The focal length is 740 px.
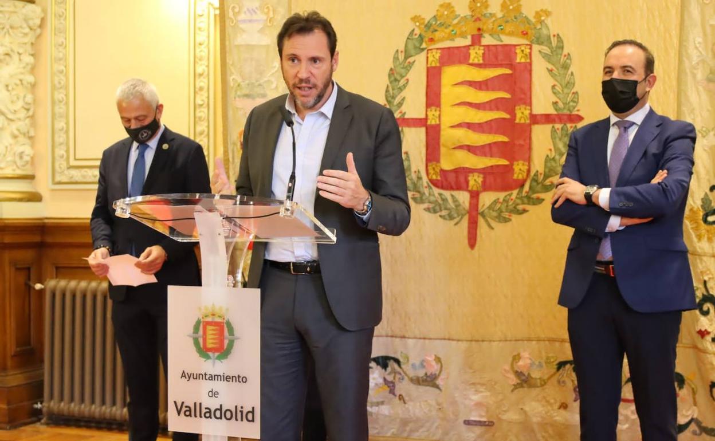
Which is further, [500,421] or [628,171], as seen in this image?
[500,421]

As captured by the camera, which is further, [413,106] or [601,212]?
[413,106]

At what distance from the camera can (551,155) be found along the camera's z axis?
3.62 meters

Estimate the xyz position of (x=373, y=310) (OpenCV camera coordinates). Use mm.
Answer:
(52, 295, 2439)

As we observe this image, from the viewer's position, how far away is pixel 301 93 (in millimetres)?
2414

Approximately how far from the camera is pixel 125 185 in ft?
10.8

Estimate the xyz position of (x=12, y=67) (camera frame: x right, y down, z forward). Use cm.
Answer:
(-208, -92, 446)

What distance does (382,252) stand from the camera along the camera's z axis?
12.7 feet

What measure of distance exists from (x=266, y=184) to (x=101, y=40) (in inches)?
99.3

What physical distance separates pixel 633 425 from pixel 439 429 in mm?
937

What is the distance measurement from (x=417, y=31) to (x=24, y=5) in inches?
95.8

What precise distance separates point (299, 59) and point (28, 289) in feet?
9.51

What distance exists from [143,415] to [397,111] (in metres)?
1.91

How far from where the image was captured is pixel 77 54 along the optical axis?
4.48 m

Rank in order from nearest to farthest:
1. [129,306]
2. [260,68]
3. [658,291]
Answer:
1. [658,291]
2. [129,306]
3. [260,68]

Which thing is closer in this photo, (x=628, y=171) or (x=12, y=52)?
(x=628, y=171)

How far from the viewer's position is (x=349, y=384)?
92.7 inches

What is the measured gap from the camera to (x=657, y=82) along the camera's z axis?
3443 mm

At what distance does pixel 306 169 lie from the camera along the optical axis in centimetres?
243

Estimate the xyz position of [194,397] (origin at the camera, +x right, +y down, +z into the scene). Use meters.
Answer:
(-0.43, 0.47, 1.97)

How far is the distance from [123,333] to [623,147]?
2.22 m

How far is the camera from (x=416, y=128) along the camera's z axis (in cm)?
379

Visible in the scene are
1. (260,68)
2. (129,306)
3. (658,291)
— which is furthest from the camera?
(260,68)
